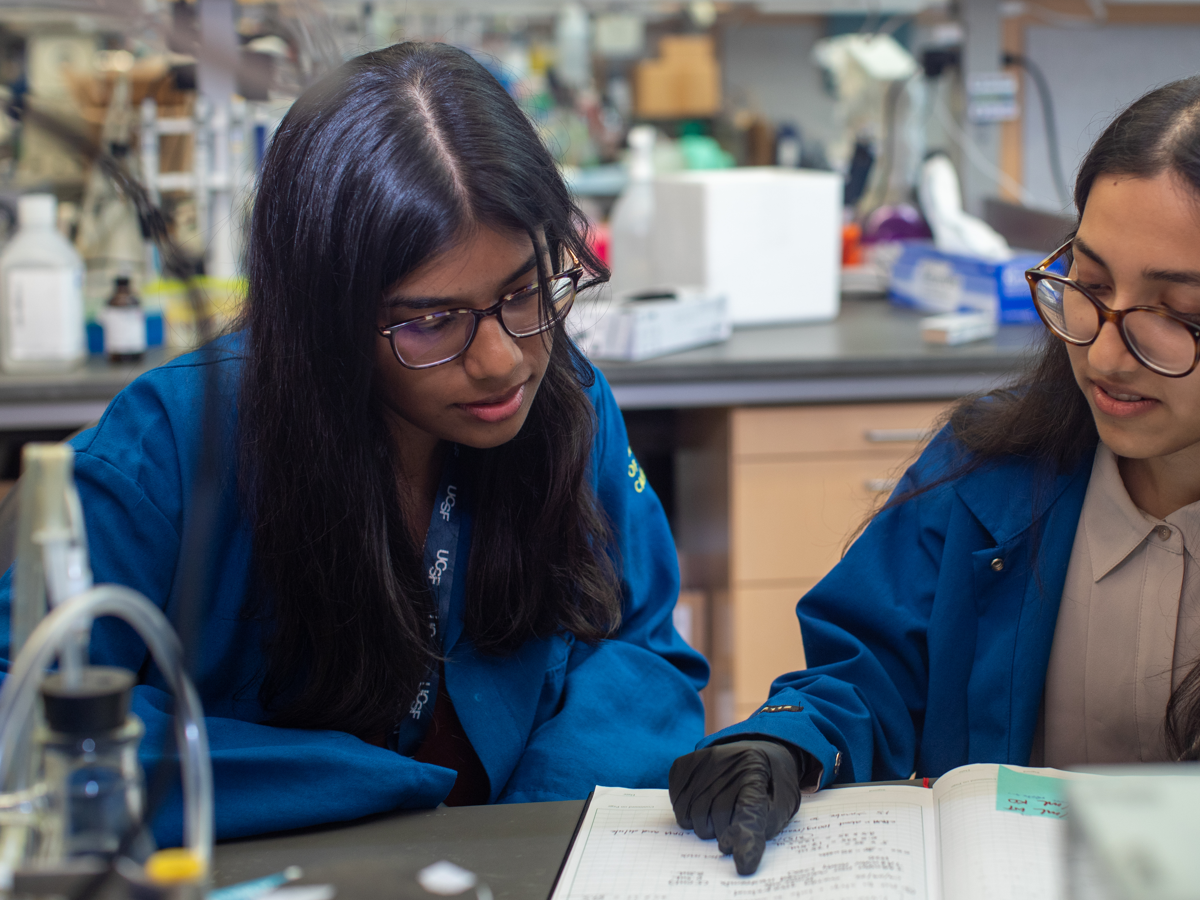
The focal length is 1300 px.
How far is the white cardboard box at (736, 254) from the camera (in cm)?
228.3
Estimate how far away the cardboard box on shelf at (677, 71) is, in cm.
363.7
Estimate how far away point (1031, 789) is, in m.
0.878
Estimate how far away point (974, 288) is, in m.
2.295
